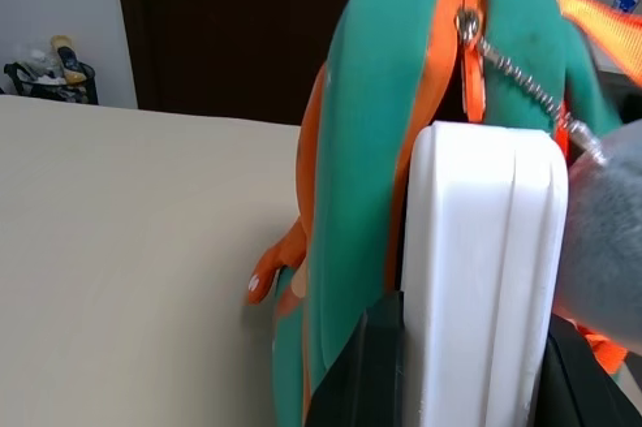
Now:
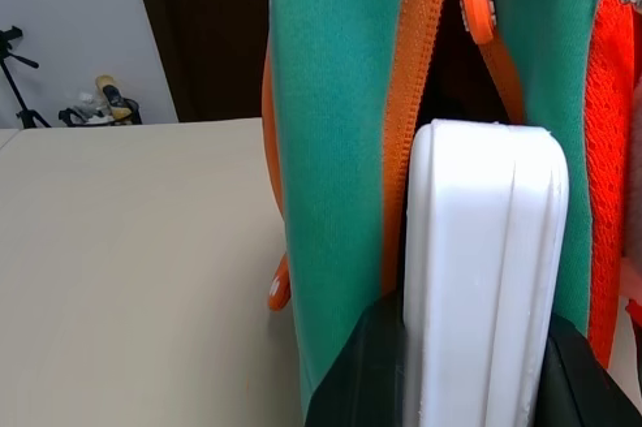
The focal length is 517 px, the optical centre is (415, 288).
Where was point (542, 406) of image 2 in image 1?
on the gripper
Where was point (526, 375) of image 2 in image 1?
moved
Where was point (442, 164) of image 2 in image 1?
moved
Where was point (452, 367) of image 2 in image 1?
moved
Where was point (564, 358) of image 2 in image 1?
on the gripper
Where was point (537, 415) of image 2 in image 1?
on the gripper
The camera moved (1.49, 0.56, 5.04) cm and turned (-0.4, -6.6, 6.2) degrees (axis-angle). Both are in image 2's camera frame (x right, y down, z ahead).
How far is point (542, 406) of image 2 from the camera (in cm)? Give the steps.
In image 1: it moves with the camera, so can't triangulate
Depth ≈ 10.6 cm
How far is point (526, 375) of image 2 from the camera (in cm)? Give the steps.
In image 1: it moved, so can't triangulate
Depth ≈ 10.6 cm
